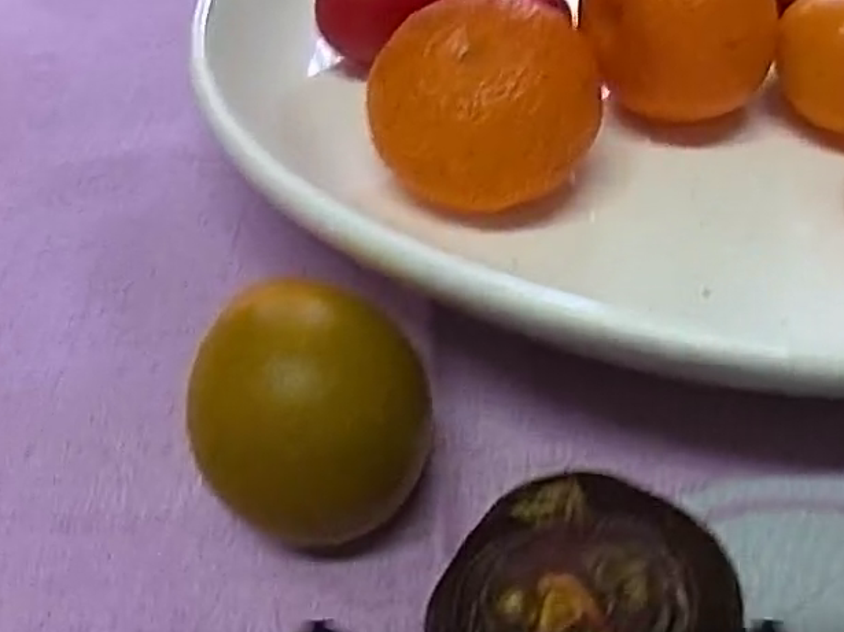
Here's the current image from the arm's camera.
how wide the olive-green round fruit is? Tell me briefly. 39 millimetres wide.
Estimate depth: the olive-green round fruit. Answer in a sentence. The depth is 112 millimetres.
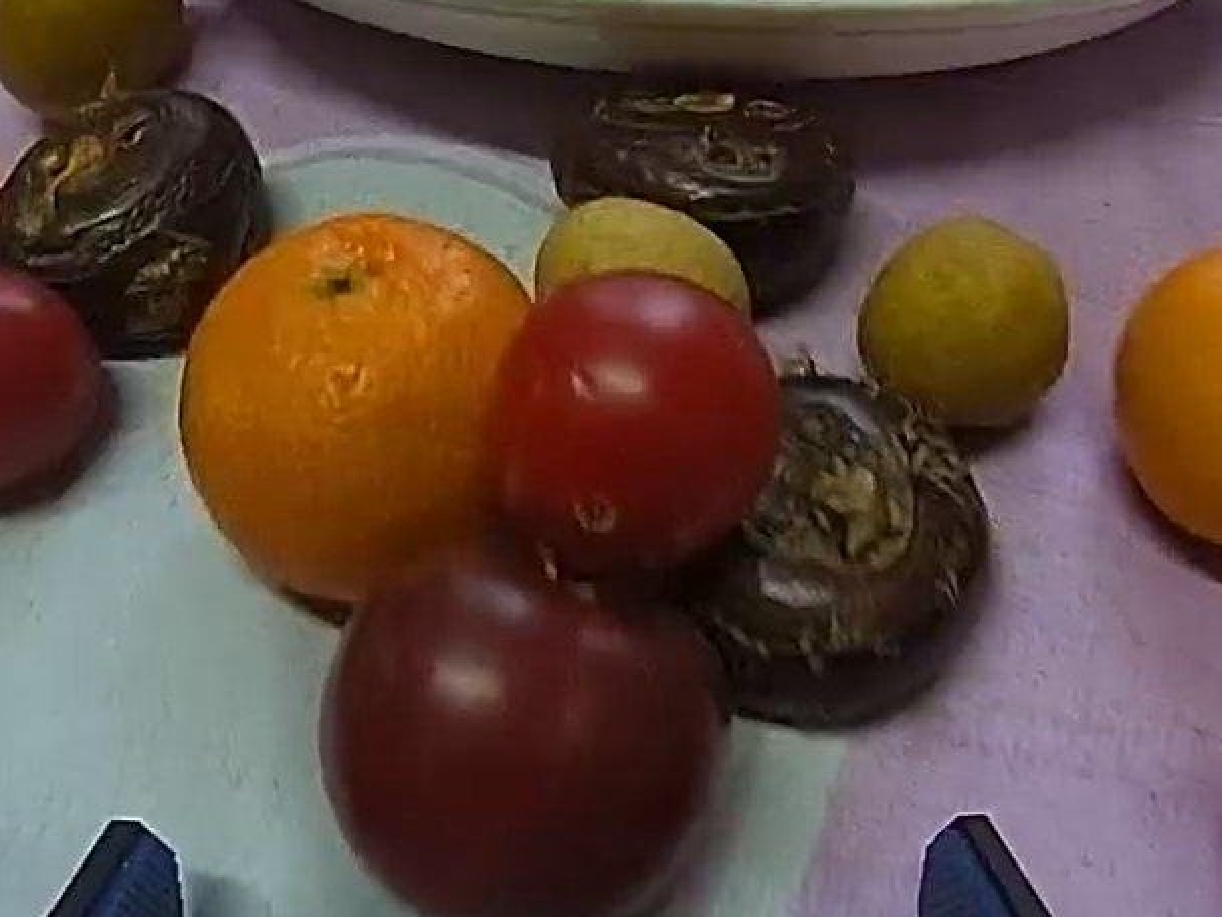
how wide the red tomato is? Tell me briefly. 27 millimetres wide.
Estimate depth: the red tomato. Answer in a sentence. The depth is 112 millimetres.
